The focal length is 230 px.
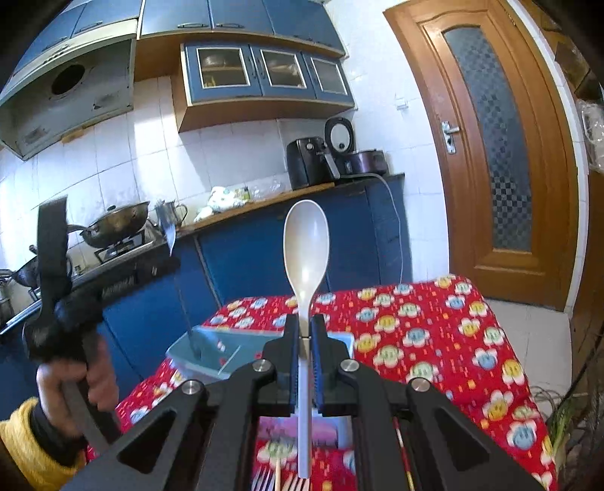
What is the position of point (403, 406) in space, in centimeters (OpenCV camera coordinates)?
(3.4, 4.8, 6.1)

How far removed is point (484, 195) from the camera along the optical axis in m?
0.908

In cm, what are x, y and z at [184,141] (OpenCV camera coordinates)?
(-63.4, -64.9, 100.0)

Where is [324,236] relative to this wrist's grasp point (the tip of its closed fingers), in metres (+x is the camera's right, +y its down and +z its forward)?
(0.012, -0.052, 0.004)

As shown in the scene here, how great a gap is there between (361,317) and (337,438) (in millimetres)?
234

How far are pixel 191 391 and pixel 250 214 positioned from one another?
734mm

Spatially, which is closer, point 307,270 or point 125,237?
point 307,270

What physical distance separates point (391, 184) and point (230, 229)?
996 mm

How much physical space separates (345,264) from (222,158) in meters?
0.878

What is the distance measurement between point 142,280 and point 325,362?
147 mm

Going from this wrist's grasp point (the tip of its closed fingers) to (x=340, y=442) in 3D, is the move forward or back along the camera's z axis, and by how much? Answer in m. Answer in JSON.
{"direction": "forward", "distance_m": 0.043}

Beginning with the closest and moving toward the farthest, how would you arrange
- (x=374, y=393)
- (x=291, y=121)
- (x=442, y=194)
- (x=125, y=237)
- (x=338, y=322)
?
1. (x=374, y=393)
2. (x=338, y=322)
3. (x=125, y=237)
4. (x=442, y=194)
5. (x=291, y=121)

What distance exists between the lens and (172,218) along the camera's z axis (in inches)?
36.75

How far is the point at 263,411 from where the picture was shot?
66 mm

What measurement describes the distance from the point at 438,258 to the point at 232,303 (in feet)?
4.274

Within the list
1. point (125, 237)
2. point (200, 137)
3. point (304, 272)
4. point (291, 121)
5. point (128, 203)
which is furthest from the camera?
point (291, 121)

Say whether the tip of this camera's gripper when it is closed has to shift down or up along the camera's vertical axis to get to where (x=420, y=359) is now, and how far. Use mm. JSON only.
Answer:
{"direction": "down", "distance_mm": 87}

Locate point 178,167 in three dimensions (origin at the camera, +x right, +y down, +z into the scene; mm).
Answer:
(-645, -495, 1009)

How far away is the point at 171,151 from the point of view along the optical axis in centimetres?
96.9

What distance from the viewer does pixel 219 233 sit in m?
0.700

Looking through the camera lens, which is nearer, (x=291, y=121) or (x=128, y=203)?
(x=128, y=203)

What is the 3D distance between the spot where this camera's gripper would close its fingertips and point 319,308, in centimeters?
32.3

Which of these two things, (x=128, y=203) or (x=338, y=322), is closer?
(x=338, y=322)

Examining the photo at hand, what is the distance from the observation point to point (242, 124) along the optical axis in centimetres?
117.7

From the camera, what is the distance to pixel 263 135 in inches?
49.71

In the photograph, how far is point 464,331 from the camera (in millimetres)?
264

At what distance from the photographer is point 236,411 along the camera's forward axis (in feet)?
0.184
